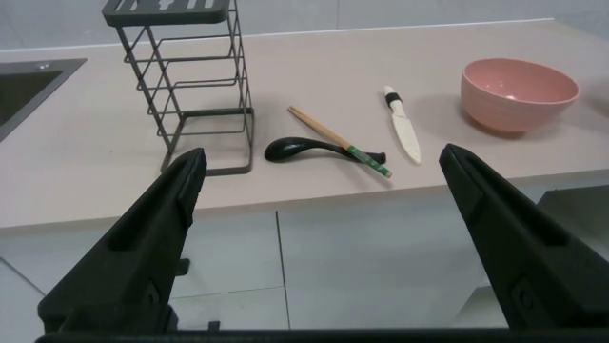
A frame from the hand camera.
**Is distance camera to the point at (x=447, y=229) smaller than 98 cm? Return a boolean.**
True

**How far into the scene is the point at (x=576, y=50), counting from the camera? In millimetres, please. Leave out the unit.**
716

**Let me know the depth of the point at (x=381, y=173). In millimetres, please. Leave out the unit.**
400

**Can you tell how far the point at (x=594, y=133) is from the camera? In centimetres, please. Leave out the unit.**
46.0

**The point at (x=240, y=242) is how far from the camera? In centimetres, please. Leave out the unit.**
43.3

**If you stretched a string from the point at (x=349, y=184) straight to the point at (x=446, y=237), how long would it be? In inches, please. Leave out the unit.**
8.4

